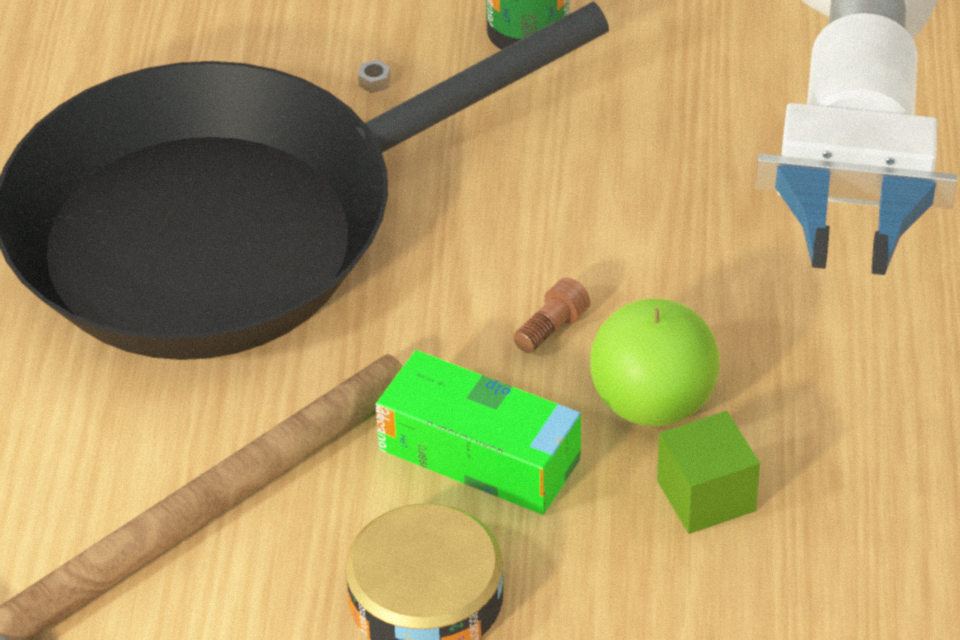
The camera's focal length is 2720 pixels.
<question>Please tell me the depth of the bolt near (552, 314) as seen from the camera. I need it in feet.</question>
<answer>5.3</answer>
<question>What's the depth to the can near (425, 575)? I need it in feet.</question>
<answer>4.8</answer>
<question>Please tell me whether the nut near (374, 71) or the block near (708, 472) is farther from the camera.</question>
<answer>nut</answer>
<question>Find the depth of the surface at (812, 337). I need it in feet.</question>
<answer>5.3</answer>
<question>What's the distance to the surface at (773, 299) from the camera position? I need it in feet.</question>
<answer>5.4</answer>
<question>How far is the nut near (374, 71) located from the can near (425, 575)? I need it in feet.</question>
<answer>1.5</answer>
